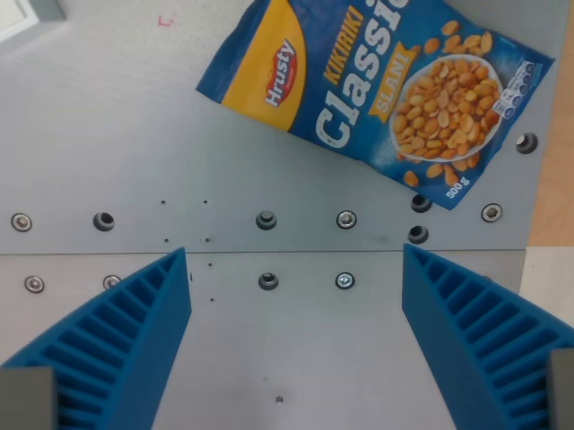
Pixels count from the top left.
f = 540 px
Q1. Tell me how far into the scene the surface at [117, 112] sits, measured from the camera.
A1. Approximately 43.3 cm.

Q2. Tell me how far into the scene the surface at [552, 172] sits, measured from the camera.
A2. Approximately 45.5 cm.

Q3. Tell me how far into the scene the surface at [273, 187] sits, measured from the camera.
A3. Approximately 45.7 cm.

